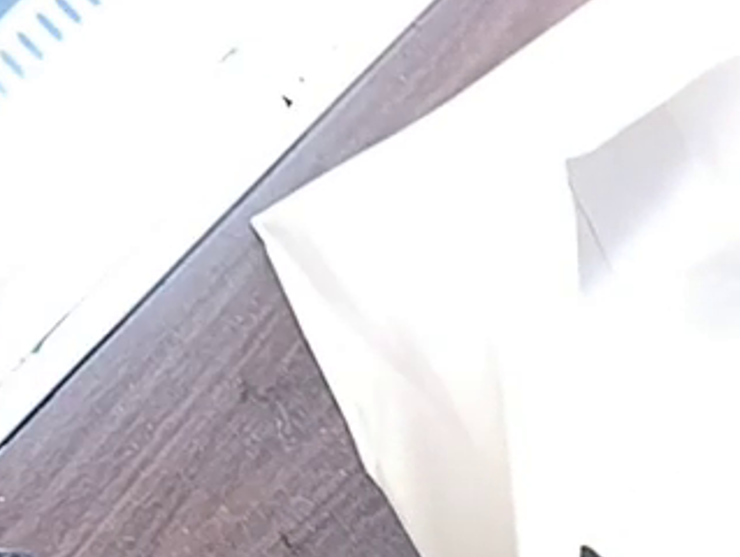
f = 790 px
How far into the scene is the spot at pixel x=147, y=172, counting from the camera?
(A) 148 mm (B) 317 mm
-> (B) 317 mm
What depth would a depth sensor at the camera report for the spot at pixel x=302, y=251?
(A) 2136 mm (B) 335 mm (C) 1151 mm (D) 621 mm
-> (B) 335 mm
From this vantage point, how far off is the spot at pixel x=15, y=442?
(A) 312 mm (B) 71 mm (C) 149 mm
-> (A) 312 mm
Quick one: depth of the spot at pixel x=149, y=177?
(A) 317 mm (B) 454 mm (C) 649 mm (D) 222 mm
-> (A) 317 mm
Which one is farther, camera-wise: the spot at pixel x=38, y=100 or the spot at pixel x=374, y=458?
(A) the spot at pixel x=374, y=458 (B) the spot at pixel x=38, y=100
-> (A) the spot at pixel x=374, y=458
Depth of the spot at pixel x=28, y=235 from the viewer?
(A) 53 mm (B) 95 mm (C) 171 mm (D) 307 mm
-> (D) 307 mm
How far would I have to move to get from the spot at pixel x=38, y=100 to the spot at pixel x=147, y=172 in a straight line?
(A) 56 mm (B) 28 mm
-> (A) 56 mm
